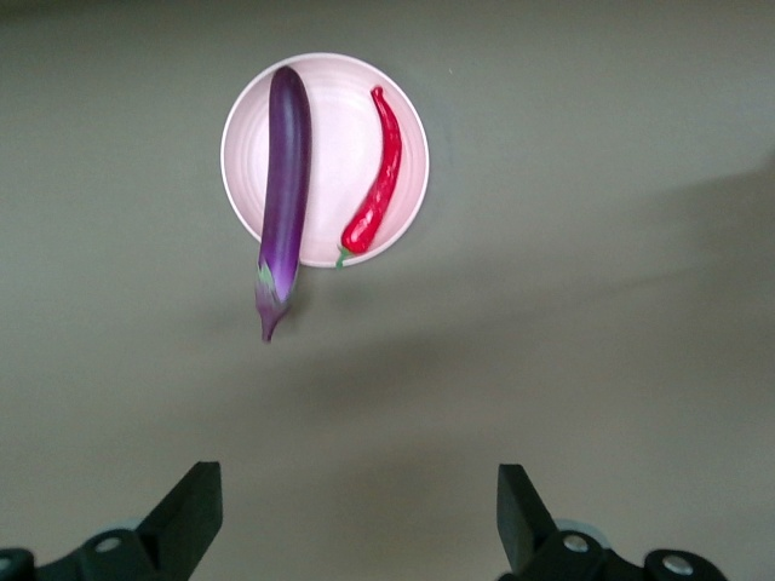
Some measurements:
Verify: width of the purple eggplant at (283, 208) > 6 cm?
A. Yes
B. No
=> B
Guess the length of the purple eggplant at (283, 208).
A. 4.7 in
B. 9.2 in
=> B
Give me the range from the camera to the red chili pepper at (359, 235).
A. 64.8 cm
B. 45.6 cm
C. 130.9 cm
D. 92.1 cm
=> B
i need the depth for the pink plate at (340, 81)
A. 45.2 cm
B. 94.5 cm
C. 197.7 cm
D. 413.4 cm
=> A
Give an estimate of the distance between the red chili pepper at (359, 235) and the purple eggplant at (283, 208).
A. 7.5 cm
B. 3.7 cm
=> A
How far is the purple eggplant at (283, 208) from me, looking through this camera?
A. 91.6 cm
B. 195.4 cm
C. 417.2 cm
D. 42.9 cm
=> D
